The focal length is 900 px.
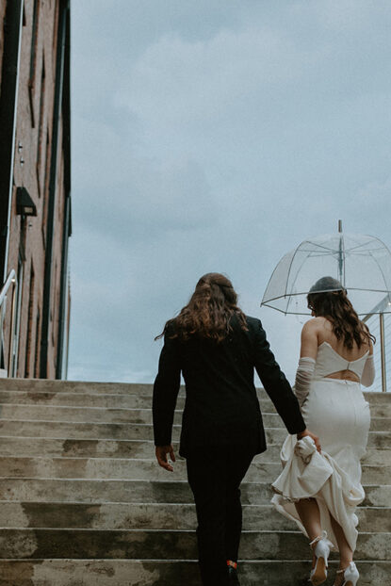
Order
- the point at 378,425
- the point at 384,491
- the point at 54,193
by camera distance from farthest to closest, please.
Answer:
the point at 54,193 > the point at 378,425 > the point at 384,491

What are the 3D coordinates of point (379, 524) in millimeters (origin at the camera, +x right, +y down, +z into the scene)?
(1121, 1410, 5396)

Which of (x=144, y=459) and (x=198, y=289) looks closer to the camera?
(x=198, y=289)

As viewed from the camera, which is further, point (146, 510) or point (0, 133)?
point (0, 133)

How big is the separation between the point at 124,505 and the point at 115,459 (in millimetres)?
874

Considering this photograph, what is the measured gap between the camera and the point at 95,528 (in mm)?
5157

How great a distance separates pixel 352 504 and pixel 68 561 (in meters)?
1.53

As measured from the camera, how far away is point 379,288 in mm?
6583

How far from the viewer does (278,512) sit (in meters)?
5.38

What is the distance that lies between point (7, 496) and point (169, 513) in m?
1.02

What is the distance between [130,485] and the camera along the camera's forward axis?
5.65m

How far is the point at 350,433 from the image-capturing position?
4.98m

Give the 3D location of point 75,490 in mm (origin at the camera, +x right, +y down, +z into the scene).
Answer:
(-743, 1225, 5570)

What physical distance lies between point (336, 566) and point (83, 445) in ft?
7.18

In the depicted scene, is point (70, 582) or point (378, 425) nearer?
point (70, 582)

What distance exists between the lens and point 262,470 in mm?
6130

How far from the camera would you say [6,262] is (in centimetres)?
885

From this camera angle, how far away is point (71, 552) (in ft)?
15.9

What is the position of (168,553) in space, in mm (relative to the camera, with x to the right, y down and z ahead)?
(-152, 1434, 4899)

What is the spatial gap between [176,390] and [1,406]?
9.30 feet

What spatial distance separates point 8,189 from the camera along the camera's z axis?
9.18 meters

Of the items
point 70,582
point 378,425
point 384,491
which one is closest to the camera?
point 70,582

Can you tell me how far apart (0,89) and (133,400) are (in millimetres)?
3977
